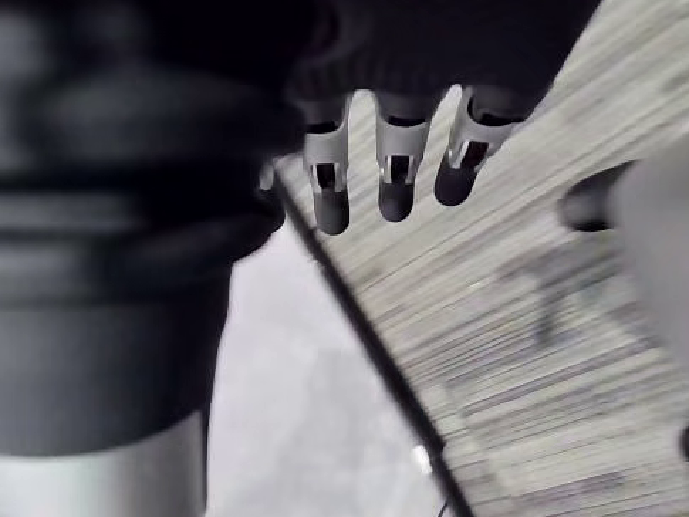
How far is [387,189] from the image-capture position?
0.580 feet

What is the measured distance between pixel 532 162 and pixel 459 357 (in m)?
0.291

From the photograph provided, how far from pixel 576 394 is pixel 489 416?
119 millimetres

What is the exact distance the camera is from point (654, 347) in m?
0.506

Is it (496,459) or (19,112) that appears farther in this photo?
(496,459)

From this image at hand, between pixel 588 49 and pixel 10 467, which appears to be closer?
pixel 10 467

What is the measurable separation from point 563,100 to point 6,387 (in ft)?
2.203

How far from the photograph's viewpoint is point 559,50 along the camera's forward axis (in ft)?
0.248

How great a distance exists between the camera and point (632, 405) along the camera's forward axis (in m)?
0.508

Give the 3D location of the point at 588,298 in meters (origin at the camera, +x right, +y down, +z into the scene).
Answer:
(0.316, 0.053, 0.545)

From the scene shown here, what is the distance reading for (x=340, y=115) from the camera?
13.3 cm

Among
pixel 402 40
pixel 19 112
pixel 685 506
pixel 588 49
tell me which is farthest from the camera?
pixel 588 49

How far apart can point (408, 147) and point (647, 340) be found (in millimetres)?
519

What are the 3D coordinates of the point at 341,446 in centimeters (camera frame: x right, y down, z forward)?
(-0.4, 31.5, 68.7)

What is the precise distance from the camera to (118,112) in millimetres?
46

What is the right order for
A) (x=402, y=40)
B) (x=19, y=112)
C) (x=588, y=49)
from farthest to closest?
1. (x=588, y=49)
2. (x=402, y=40)
3. (x=19, y=112)

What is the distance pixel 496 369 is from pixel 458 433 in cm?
11.4

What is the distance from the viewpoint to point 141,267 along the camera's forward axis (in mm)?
50

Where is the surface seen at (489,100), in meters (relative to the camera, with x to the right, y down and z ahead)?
(0.036, -0.039, 0.110)

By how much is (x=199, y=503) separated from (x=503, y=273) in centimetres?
59.3

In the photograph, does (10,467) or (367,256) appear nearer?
(10,467)

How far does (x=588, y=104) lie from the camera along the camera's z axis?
573mm

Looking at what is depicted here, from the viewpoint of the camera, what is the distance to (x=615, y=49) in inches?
22.31
